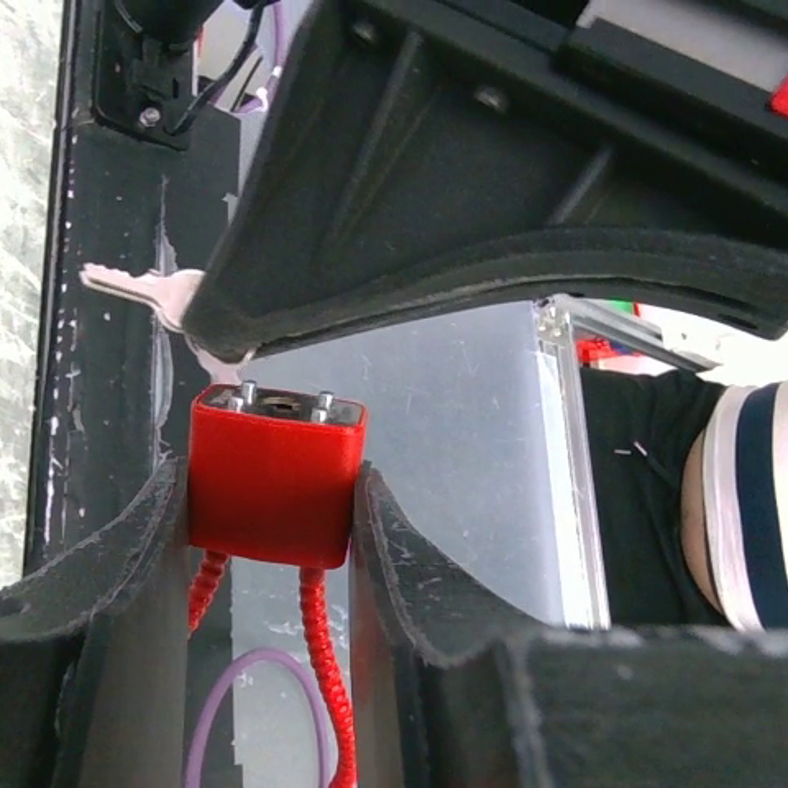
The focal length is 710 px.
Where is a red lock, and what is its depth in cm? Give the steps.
Location: (276, 442)
Endpoints: (258, 558), (283, 391)
Apparent span = √((283 − 258)² + (558 − 391)²) = 169 px
Physical span ≈ 3.3 cm
Depth = focal length × physical span / apparent span = 710 × 3.3 / 169 = 13.9 cm
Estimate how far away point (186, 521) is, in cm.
10.8
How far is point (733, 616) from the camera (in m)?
0.87
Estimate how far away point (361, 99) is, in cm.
13.9
